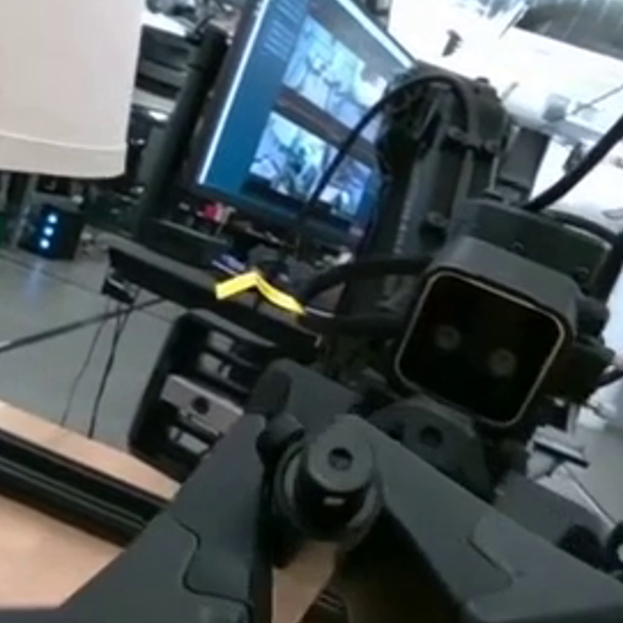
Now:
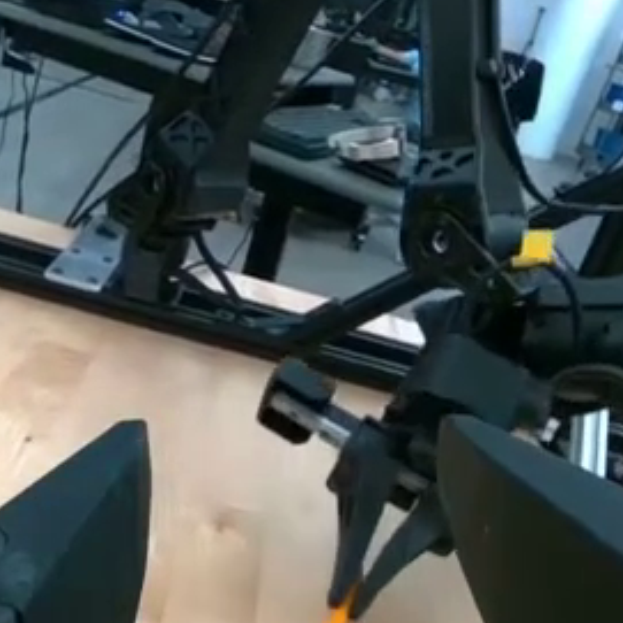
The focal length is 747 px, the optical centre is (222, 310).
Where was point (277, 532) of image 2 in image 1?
out of view
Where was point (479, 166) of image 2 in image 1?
moved
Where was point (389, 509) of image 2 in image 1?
out of view
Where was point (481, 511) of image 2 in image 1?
on the gripper
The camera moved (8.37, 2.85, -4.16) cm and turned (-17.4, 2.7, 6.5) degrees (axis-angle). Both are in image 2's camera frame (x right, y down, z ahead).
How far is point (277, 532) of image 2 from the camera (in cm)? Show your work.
Match in image 1: out of view, so can't triangulate
Depth by eye: about 43.9 cm
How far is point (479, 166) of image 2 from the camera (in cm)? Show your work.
Match in image 1: it moved, so can't triangulate
Depth by eye: about 40.8 cm
